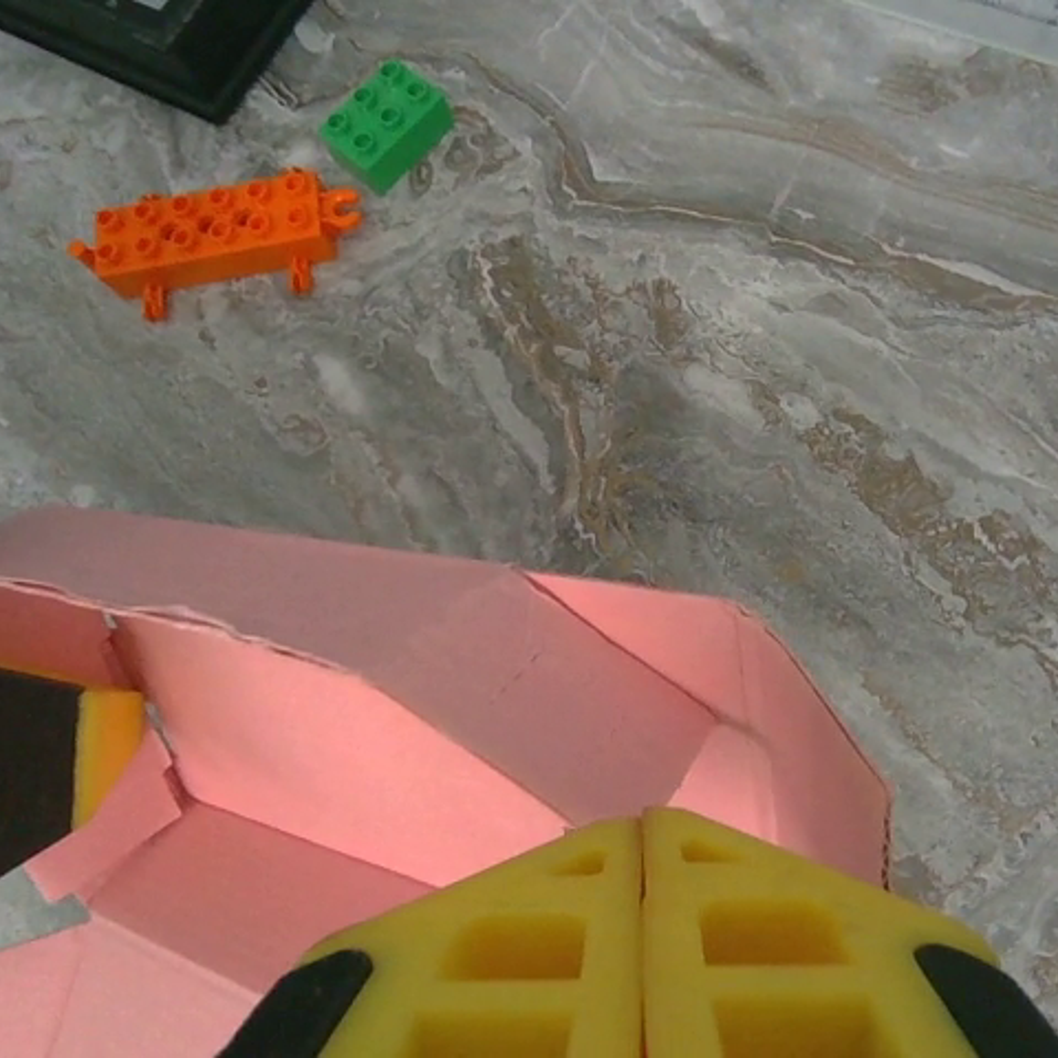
A guess about which side of the orange brick at pixel (208, 232) the green brick at pixel (384, 122) is on turned out incorrect. Which side was guessed, left or right?
Answer:
Left.
To crop away whatever lies beyond the orange brick at pixel (208, 232), on the side opposite the green brick at pixel (384, 122), which edge of the image would you trim, left or right?
Answer:
Left.
